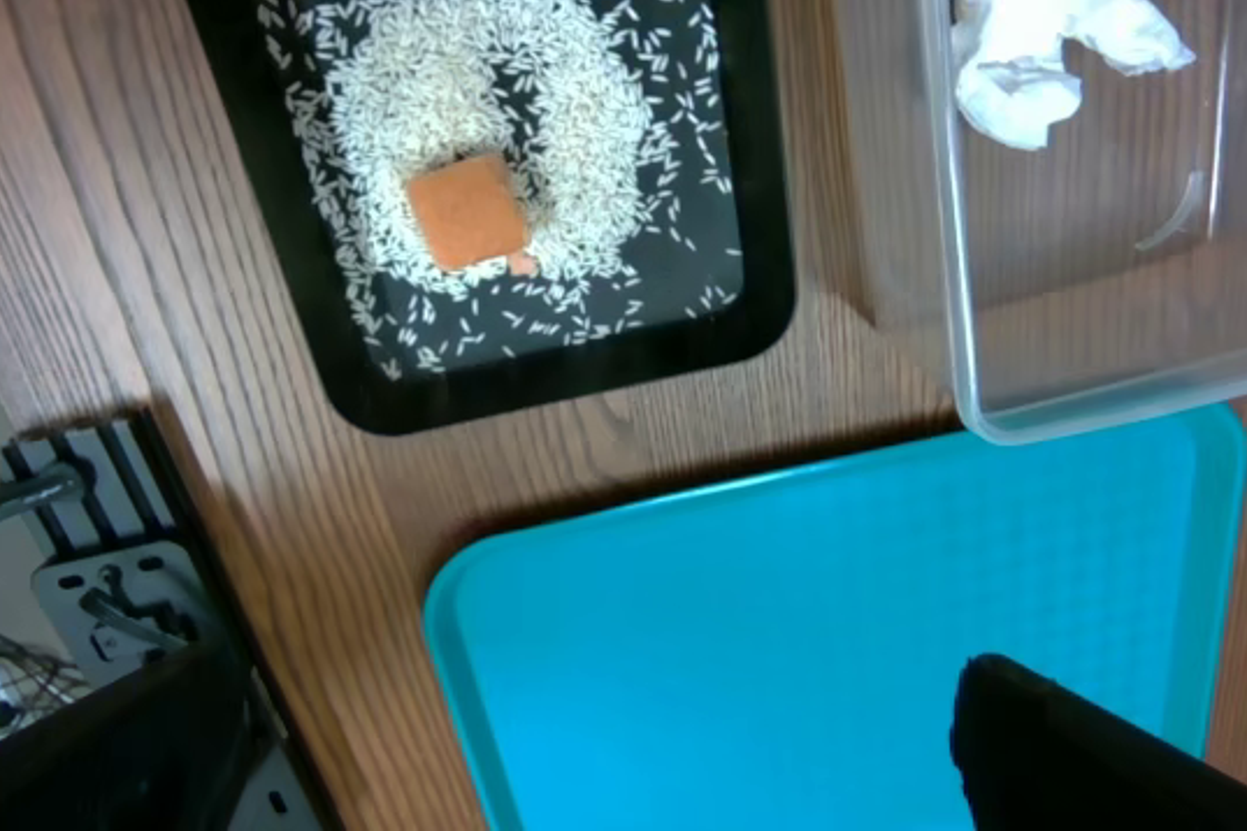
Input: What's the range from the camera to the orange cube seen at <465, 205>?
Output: approx. 0.280 metres
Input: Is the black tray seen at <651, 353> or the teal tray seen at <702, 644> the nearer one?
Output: the black tray
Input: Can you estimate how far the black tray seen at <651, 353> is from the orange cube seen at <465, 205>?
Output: approx. 0.100 metres
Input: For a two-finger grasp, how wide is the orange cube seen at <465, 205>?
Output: approx. 0.036 metres
